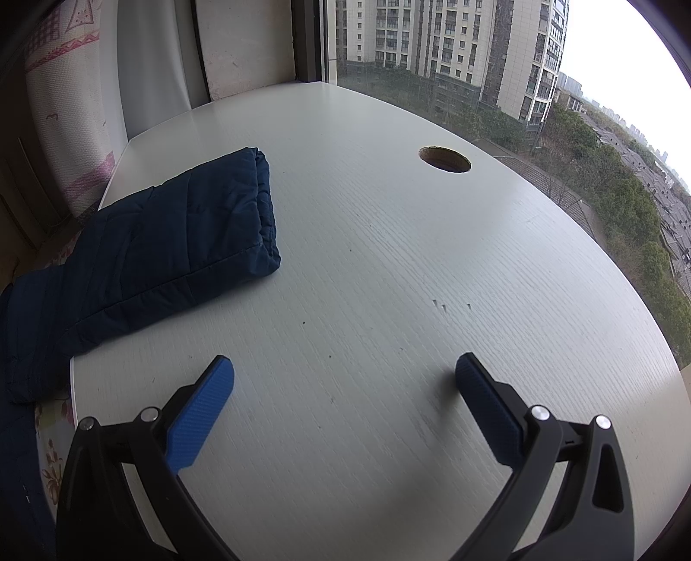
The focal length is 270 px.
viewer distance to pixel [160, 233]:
132 millimetres
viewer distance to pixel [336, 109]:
315 millimetres
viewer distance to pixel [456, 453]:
90 millimetres
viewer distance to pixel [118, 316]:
117 millimetres
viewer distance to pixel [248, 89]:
454 millimetres
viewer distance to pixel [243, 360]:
118 millimetres
